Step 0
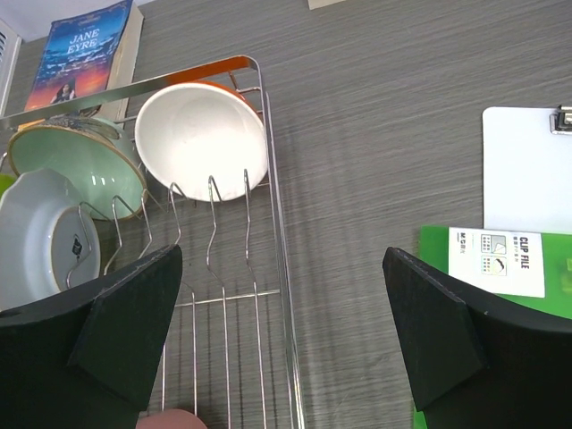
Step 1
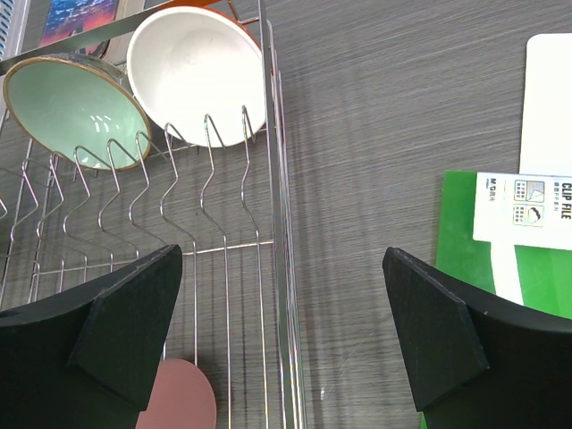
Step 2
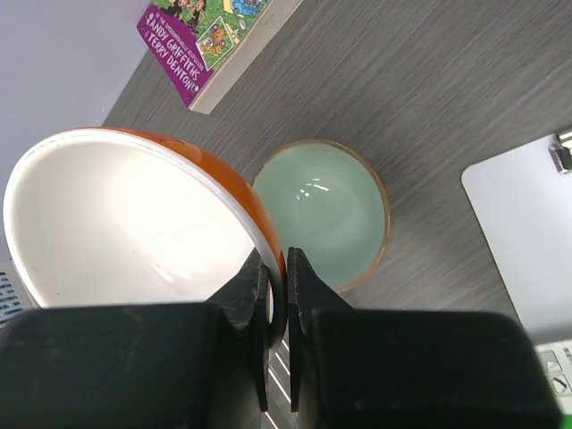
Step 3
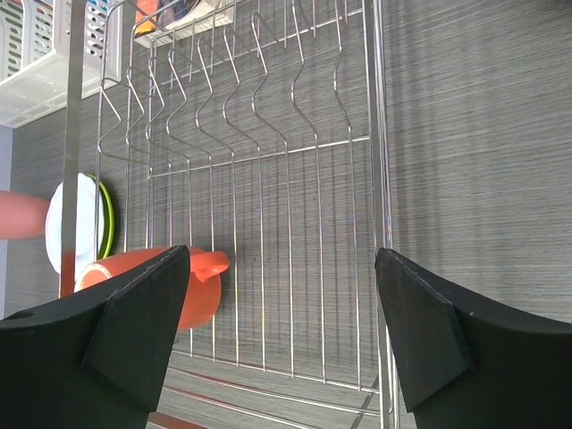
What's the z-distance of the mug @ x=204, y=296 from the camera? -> About 12.6 inches.
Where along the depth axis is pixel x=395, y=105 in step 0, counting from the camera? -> About 15.0 inches.
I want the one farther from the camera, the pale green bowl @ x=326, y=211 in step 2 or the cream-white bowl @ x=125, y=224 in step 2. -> The pale green bowl.
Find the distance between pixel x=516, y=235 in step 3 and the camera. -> About 9.6 inches.
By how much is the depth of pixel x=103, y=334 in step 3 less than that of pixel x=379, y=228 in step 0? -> 10.0 inches.
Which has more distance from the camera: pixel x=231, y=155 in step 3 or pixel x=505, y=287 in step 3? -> Pixel x=231, y=155 in step 3.
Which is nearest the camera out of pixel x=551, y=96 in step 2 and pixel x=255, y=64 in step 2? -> Pixel x=551, y=96 in step 2.
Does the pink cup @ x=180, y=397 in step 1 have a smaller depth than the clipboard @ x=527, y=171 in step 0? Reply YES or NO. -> YES.
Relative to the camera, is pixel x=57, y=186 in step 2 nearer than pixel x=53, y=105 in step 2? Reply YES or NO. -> YES.
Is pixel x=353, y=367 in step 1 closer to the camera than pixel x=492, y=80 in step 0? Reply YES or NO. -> YES.
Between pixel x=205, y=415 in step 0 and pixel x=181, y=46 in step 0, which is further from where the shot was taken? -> Pixel x=181, y=46 in step 0.
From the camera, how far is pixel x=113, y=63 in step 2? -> About 15.9 inches.
